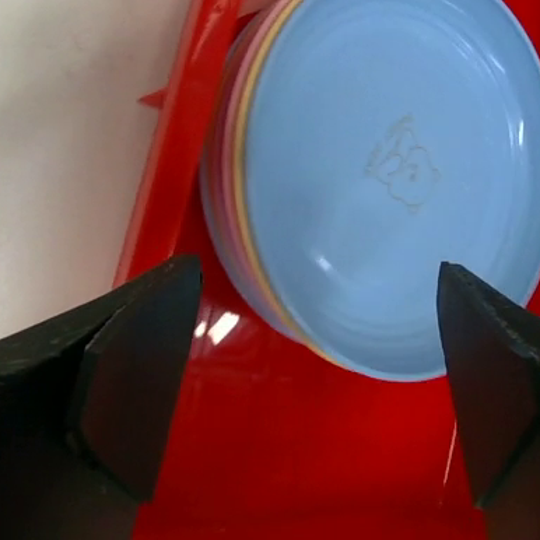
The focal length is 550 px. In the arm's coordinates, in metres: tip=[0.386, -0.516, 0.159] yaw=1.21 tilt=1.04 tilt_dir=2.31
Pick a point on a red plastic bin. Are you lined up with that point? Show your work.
Red plastic bin: at (291, 445)
Where the gripper would land if lowered vertically: (148, 242)
Error right in the image ~ 0.081 m
Error up in the image ~ -0.118 m
Image right, in the arm's axes = (cos(yaw), sin(yaw)) = (cos(1.21), sin(1.21)) = (0.353, 0.936)
Image up, in the arm's axes = (-sin(yaw), cos(yaw)) = (-0.936, 0.353)
Move = error right * image right + error up * image up = 0.081 * (0.353, 0.936) + (-0.118) * (-0.936, 0.353) = (0.139, 0.034) m
Target = tip + move = (0.386, -0.516) + (0.139, 0.034) = (0.525, -0.482) m
Length of the move = sqrt(0.139**2 + 0.034**2) = 0.143 m
Lined up (within 0.02 m)? 0.143 >= 0.02, so no
